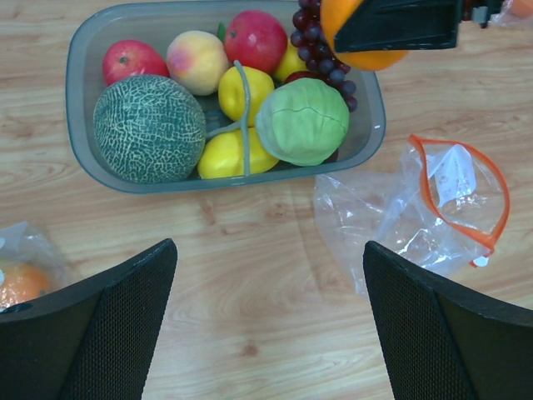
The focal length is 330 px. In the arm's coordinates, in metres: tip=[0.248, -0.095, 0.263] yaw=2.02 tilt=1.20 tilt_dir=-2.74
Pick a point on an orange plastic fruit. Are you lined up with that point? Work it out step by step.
Orange plastic fruit: at (361, 58)
Going straight down, the gripper lands at: (244, 289)
Offset right in the image ≈ 0.074 m
Offset up in the image ≈ 0.151 m
Image right, in the arm's axes = (cos(yaw), sin(yaw)) = (cos(2.02), sin(2.02)) = (-0.434, 0.901)
Image up, in the arm's axes = (-sin(yaw), cos(yaw)) = (-0.901, -0.434)
Move = offset right * image right + offset up * image up = 0.074 * (-0.434, 0.901) + 0.151 * (-0.901, -0.434) = (-0.168, 0.001) m
New position = tip + move = (0.248, -0.095) + (-0.168, 0.001) = (0.080, -0.094) m
Length of the move = sqrt((-0.168)^2 + 0.001^2) = 0.168 m
Lined up (within 0.02 m)? 0.168 >= 0.02, so no
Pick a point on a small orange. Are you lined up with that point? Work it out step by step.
Small orange: at (25, 282)
Going straight down, the gripper lands at: (244, 289)
Offset right in the image ≈ -0.216 m
Offset up in the image ≈ -0.001 m
Image right, in the arm's axes = (cos(yaw), sin(yaw)) = (cos(2.02), sin(2.02)) = (-0.434, 0.901)
Image up, in the arm's axes = (-sin(yaw), cos(yaw)) = (-0.901, -0.434)
Move = offset right * image right + offset up * image up = -0.216 * (-0.434, 0.901) + (-0.001) * (-0.901, -0.434) = (0.095, -0.194) m
New position = tip + move = (0.248, -0.095) + (0.095, -0.194) = (0.343, -0.289) m
Length of the move = sqrt(0.095^2 + (-0.194)^2) = 0.216 m
Lined up (within 0.02 m)? 0.216 >= 0.02, so no
